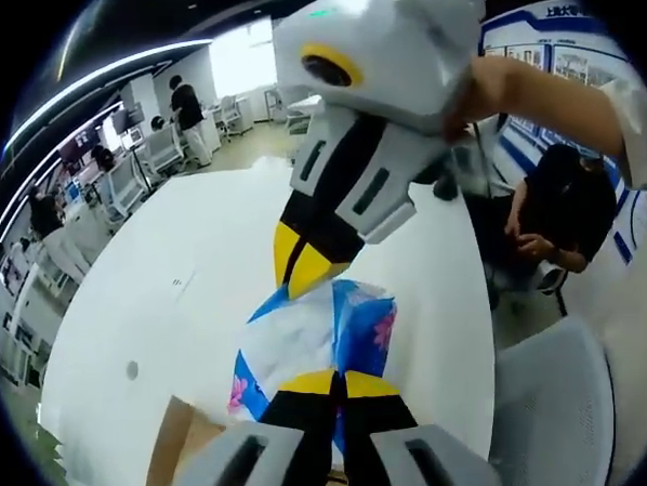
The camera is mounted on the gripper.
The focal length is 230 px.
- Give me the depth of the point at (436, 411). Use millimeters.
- 203 mm
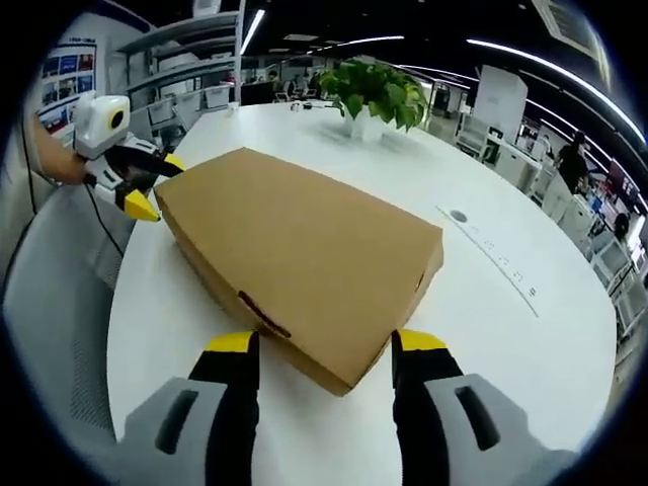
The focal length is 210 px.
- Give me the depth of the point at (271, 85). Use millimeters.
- 2372 mm
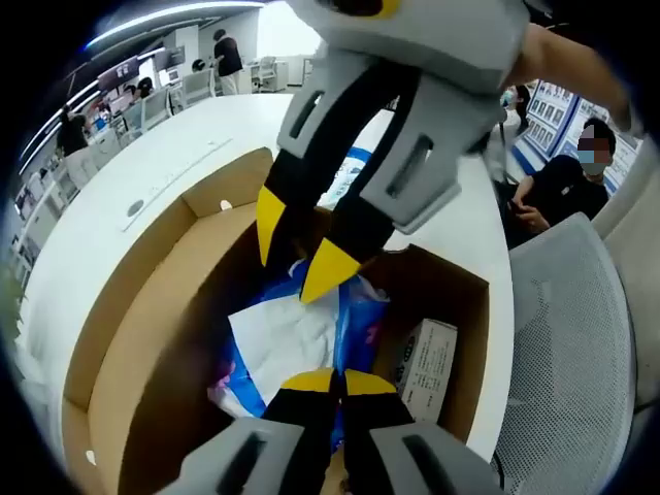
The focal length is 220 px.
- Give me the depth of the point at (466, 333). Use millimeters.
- 118 mm
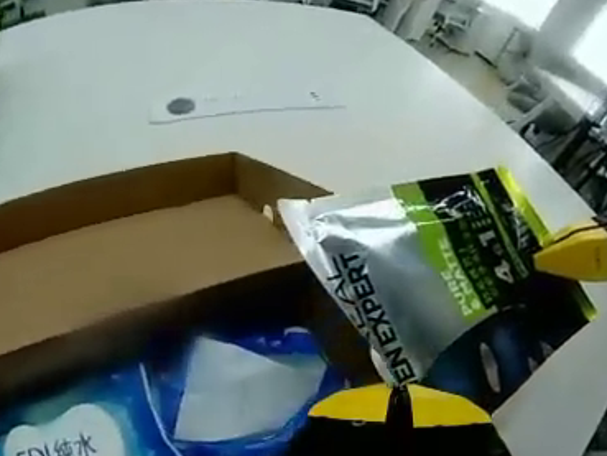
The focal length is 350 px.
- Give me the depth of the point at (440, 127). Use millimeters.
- 565 mm
